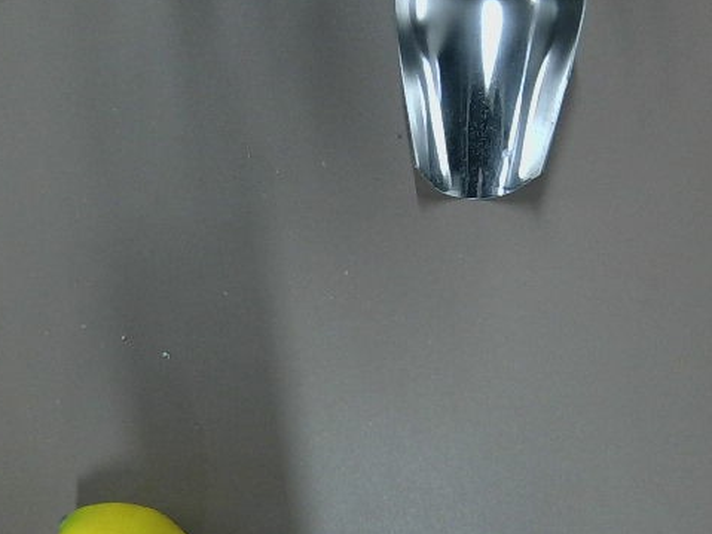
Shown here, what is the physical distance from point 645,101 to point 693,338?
0.440 ft

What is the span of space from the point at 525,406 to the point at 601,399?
0.139ft

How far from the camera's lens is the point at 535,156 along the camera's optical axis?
375mm

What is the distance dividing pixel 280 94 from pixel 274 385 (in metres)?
0.167

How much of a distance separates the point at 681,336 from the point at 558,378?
0.072m

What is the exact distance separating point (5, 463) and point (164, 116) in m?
0.224

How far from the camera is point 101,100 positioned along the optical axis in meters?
0.402

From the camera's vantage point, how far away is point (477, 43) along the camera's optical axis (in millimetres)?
369

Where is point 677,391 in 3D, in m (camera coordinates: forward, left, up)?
(0.381, -0.179, -0.070)

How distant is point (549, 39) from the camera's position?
14.32 inches

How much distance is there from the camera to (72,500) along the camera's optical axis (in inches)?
15.77

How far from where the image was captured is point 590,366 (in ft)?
1.259

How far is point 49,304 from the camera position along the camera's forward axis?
1.321 feet

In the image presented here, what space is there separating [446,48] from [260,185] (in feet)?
0.417

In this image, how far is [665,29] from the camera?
15.07 inches

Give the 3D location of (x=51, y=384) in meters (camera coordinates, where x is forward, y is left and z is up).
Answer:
(0.402, 0.178, -0.069)

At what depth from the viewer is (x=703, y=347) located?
380 mm

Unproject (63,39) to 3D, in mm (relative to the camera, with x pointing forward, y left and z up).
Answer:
(404, 170, 132)
